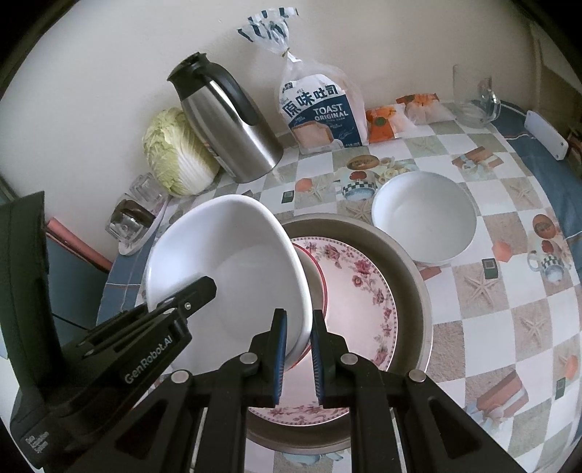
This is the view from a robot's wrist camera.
**Can you see whether the dull brushed-metal basin at (411, 277) or the flowered plate at (357, 291) is farther from the camera?**
flowered plate

**Say how much deeper the surface at (225, 128) sits than the surface at (318, 352). Report lengths in cm. Number only.**
24.5

**The surface at (368, 290): more than 9.4 centimeters from the lens or not?**
Yes.

**Seen from the camera, which is farther off, the surface at (429, 189) or the surface at (459, 376)?**
surface at (429, 189)

**What's the z-distance of the surface at (179, 191) from the camera? Report lengths in cm. Number only.**
44.3

**Estimate the true distance between the flowered plate at (357, 291) and the dull brushed-metal basin at (411, 277). Report lengths in cm. Number only.**
5.5

